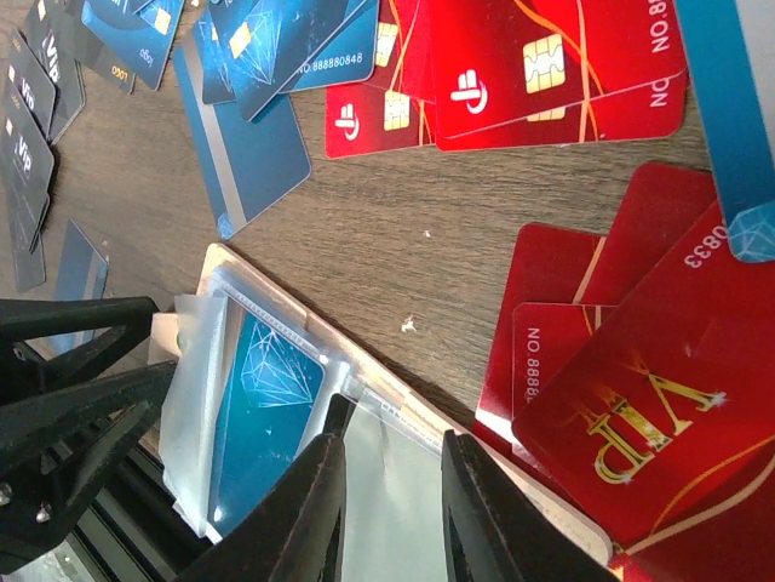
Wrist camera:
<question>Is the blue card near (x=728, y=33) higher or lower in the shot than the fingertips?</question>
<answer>higher</answer>
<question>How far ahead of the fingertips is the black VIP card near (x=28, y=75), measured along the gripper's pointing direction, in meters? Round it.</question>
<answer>0.24</answer>
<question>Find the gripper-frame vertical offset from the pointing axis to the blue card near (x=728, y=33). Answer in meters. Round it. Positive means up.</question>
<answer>0.08</answer>
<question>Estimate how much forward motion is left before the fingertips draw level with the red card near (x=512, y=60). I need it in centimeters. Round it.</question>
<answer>5</answer>
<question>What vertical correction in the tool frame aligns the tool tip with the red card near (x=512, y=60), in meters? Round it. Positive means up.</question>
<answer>0.07</answer>
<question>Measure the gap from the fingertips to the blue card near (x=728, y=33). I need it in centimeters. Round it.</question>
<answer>10</answer>
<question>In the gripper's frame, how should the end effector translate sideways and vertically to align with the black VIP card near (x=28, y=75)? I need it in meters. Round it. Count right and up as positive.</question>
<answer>[-0.23, 0.07]</answer>
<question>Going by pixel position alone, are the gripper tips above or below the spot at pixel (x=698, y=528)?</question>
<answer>above</answer>
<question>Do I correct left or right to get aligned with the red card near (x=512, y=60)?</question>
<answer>right</answer>
